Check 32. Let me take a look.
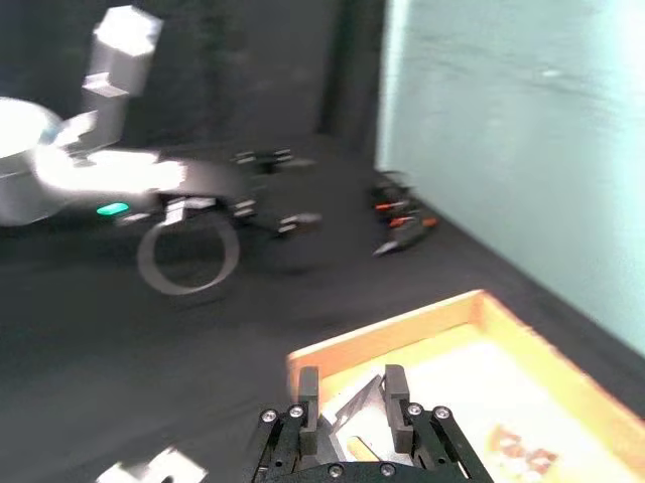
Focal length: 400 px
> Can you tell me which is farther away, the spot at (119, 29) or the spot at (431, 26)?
the spot at (431, 26)
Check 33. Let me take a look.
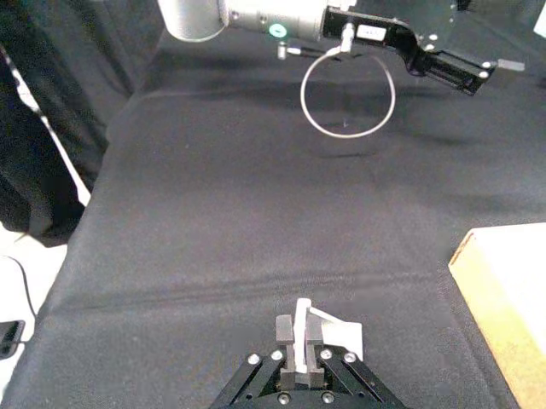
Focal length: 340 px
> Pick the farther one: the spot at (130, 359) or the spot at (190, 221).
the spot at (190, 221)
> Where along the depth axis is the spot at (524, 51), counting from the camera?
47.3 centimetres
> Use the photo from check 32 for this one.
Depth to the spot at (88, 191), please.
32.9 centimetres
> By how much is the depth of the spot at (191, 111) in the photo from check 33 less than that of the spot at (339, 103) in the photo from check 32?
60.7 centimetres
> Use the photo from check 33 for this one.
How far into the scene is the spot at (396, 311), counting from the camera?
21.3 centimetres
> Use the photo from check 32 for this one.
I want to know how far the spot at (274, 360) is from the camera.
34.8 centimetres
